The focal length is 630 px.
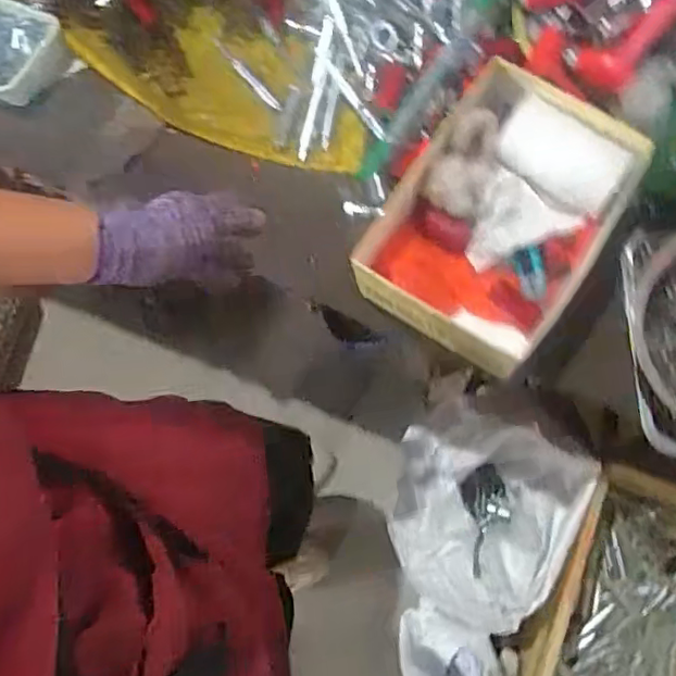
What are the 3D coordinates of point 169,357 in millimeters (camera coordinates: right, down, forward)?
(-349, 39, 1378)

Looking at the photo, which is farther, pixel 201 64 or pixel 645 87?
pixel 201 64

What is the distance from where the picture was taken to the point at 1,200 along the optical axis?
1.380ft

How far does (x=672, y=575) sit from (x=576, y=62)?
903mm

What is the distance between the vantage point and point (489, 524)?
3.870 feet

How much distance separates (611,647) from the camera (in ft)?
3.537

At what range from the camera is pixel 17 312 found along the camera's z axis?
4.564ft

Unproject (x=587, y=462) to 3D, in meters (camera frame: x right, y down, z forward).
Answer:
(0.385, 0.192, 0.930)

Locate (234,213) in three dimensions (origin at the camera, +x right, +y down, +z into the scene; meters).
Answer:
(-0.080, -0.098, 0.505)

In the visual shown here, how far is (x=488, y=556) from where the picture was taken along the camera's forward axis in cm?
95.1

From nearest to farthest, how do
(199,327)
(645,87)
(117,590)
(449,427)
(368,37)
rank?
(117,590)
(645,87)
(368,37)
(449,427)
(199,327)

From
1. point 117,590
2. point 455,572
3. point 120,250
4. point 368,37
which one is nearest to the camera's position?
point 117,590

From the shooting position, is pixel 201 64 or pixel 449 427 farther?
pixel 449 427

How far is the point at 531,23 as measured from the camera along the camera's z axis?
0.713m

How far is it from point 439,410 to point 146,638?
727 millimetres

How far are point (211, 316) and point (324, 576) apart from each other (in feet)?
1.900

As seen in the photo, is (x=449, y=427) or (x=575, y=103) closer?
(x=575, y=103)

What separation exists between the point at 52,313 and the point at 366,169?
0.892 metres

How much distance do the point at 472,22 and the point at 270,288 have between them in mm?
726

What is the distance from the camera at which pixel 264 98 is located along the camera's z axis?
813 millimetres

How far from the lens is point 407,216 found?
2.315 feet

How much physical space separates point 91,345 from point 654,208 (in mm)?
1142

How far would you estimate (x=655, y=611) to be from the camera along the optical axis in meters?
1.079
